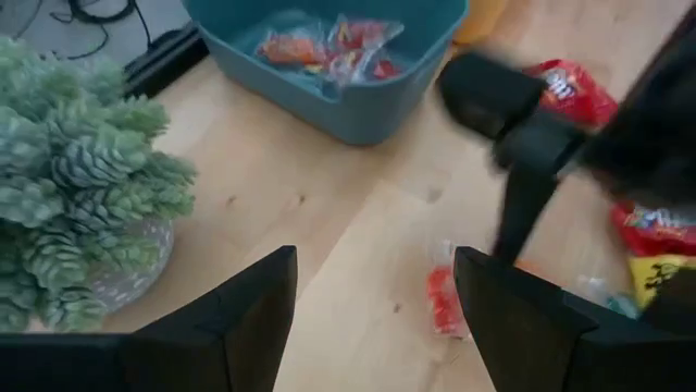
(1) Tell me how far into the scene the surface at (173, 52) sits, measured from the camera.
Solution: About 0.312 metres.
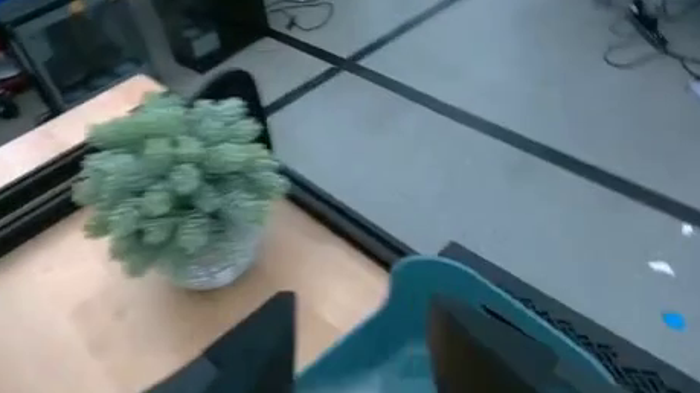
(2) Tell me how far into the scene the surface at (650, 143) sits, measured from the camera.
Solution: About 1.737 metres.
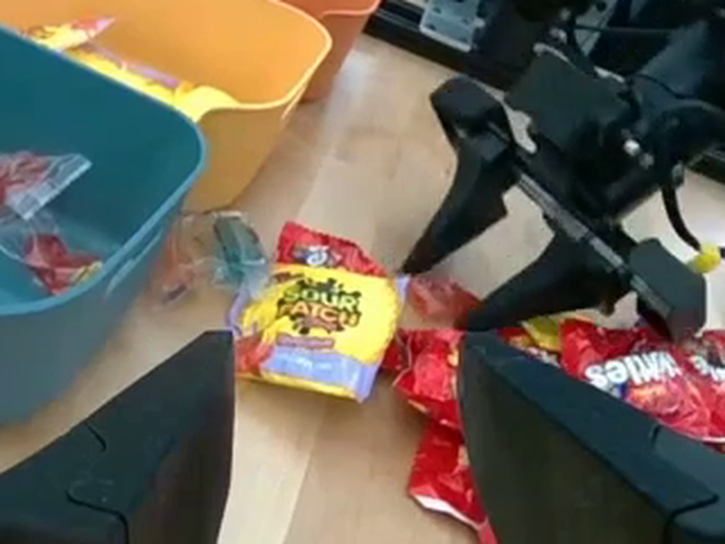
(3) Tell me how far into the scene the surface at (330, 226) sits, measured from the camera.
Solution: About 0.423 metres.
